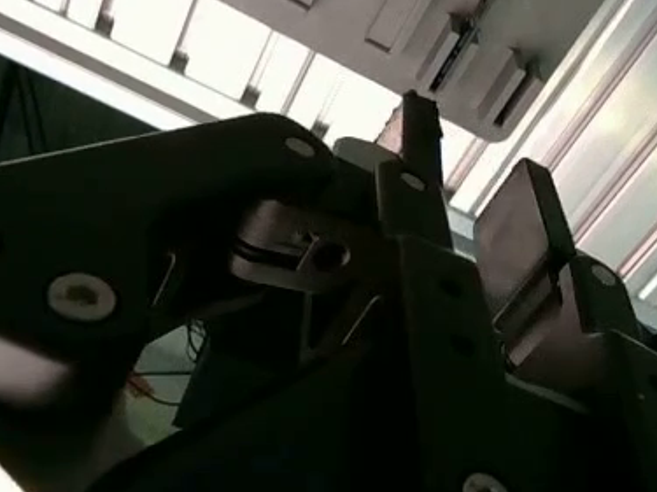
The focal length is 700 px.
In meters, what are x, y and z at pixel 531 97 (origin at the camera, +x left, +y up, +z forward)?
(-0.097, 0.071, 0.319)

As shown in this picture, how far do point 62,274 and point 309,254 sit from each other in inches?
1.59

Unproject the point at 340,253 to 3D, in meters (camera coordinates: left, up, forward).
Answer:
(-0.002, -0.001, 0.110)

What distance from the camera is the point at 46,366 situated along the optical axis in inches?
2.76

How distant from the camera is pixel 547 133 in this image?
35.8cm

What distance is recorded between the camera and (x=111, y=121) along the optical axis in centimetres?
133.6

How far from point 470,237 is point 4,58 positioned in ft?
3.81

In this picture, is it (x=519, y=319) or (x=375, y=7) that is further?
(x=375, y=7)

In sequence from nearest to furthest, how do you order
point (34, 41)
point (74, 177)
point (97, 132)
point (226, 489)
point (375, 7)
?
1. point (226, 489)
2. point (74, 177)
3. point (375, 7)
4. point (34, 41)
5. point (97, 132)

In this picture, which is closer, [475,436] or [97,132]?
[475,436]

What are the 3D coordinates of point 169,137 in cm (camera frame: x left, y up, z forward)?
(2.3, 1.6, 10.4)

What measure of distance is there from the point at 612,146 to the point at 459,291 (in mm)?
300

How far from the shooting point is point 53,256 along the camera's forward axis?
78 millimetres

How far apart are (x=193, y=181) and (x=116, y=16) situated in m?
0.30

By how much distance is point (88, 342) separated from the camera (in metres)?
0.07

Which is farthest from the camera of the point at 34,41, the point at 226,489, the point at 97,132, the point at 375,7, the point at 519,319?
the point at 97,132

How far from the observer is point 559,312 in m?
0.12

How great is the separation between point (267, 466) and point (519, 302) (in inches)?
2.93

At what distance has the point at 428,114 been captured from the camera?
14.7cm

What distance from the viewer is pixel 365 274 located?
0.11 meters

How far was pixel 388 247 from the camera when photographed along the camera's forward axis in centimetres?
10.1

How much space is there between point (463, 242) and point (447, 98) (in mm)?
93

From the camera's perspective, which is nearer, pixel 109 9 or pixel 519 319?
pixel 519 319
